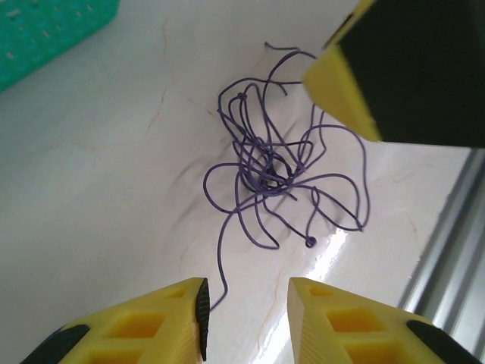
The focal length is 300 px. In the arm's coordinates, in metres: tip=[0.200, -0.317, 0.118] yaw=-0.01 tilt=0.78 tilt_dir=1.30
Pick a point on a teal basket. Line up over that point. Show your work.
Teal basket: at (38, 28)
Spot straight below the gripper: (208, 282)
Gap right in the image ≈ -0.101 m
Gap up in the image ≈ 0.132 m
Image right, in the arm's axes = (cos(yaw), sin(yaw)) = (cos(-0.01), sin(-0.01)) = (1.000, -0.010)
Image up, in the arm's axes = (-sin(yaw), cos(yaw)) = (0.010, 1.000)
Move = gap right × image right + gap up × image up = -0.101 × (1.000, -0.010) + 0.132 × (0.010, 1.000) = (-0.100, 0.133) m
Goal = tip + move = (0.200, -0.317) + (-0.100, 0.133) = (0.100, -0.184) m
Length of the move = √((-0.100)² + 0.133²) = 0.166 m
Lined up to begin with (within 0.02 m)? 0.166 ≥ 0.02, so no
